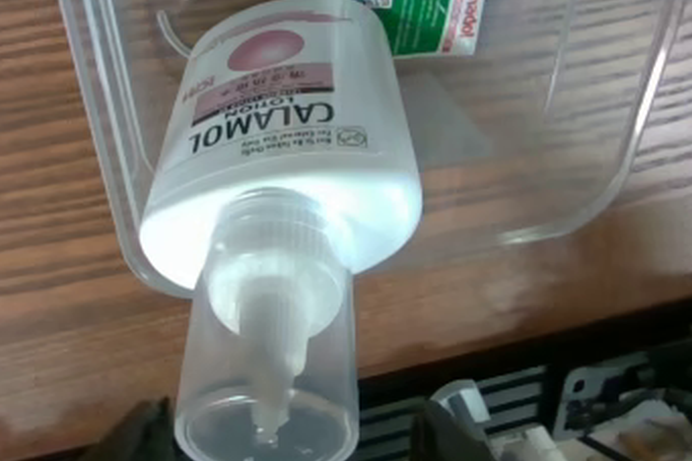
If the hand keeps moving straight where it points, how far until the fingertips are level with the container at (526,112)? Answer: 7.7 inches
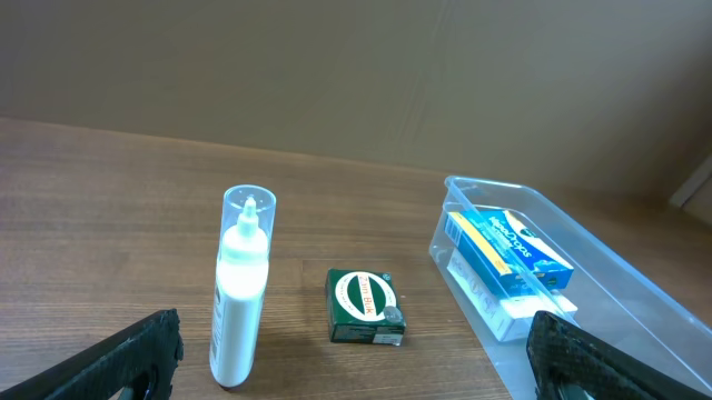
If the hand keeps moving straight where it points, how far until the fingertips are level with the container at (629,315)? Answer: 6.8 inches
